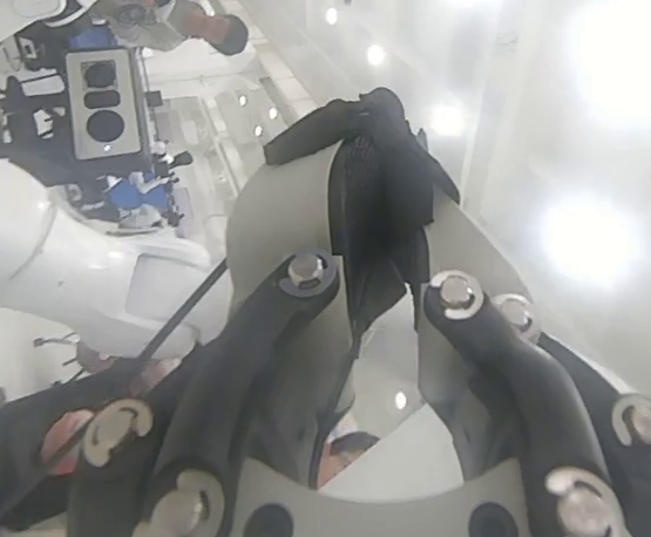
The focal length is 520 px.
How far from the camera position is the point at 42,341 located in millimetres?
3832

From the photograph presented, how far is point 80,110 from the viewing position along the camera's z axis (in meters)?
0.29

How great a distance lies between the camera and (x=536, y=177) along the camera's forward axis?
559.9 centimetres

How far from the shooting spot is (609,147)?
4.75m

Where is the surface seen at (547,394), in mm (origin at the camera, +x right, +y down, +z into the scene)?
(33, 17, 78)

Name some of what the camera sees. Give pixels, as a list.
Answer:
- zip tie (187,310)

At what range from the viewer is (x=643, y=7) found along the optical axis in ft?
12.97

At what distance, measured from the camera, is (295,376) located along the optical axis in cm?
9.2

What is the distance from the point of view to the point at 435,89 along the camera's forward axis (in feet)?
20.57

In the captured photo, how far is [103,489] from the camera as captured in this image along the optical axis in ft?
0.24
